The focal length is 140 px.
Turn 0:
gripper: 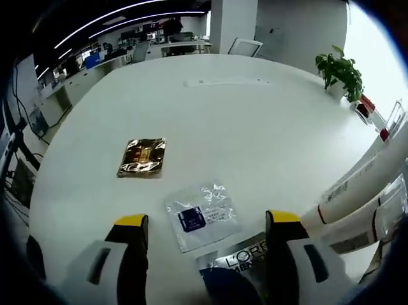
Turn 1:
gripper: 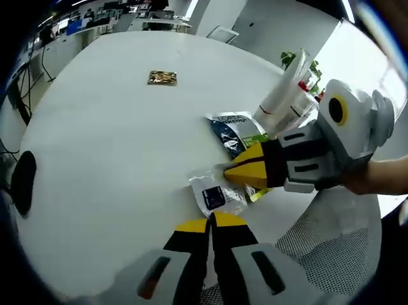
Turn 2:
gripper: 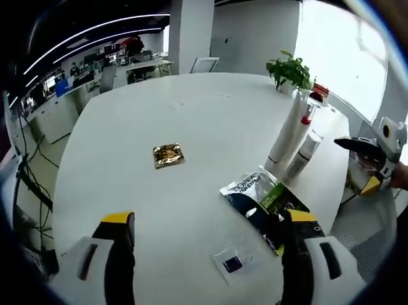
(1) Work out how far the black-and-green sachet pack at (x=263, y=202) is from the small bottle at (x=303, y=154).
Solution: ~11 centimeters
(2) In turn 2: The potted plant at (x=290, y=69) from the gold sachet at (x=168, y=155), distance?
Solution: ~97 centimeters
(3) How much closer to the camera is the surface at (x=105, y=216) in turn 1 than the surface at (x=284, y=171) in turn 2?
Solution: 16 centimeters
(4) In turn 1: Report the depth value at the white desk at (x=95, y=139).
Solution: ~14 centimeters
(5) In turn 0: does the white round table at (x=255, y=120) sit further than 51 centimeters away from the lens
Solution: no
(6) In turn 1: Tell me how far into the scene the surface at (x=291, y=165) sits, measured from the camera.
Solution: ~11 centimeters
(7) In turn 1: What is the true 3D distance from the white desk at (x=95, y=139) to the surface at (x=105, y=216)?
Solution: ~10 centimeters
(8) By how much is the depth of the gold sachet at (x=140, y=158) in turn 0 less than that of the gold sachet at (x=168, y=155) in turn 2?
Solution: 13 centimeters
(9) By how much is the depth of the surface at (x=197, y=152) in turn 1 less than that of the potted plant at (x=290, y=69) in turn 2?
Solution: 49 centimeters
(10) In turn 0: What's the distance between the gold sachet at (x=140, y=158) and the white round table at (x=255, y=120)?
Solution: ~20 centimeters
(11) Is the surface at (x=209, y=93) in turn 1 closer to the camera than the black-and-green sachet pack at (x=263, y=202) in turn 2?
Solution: no
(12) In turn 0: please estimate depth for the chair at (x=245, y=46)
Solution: ~83 centimeters
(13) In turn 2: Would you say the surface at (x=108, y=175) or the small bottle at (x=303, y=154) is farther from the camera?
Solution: the surface at (x=108, y=175)
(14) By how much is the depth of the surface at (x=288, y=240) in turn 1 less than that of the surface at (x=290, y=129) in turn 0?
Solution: 7 centimeters
